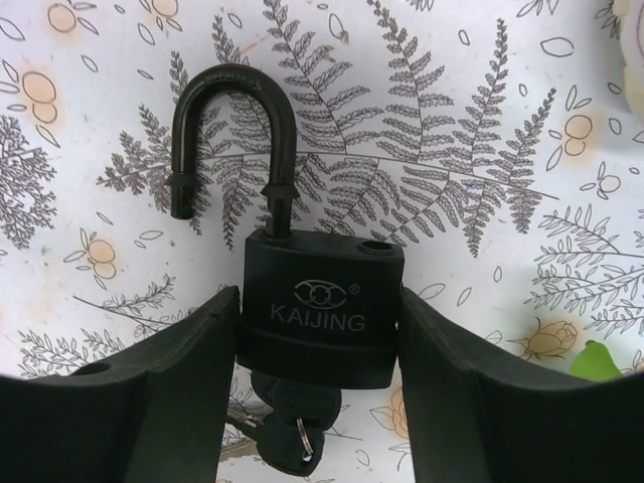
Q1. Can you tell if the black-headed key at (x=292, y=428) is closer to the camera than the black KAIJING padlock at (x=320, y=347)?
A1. No.

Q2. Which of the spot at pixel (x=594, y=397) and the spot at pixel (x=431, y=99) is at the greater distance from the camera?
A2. The spot at pixel (x=431, y=99).

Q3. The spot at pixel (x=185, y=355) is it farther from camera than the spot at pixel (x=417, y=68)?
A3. No.

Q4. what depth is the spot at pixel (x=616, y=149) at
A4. 13.3cm.

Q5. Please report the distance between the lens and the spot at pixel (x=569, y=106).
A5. 12.9cm.

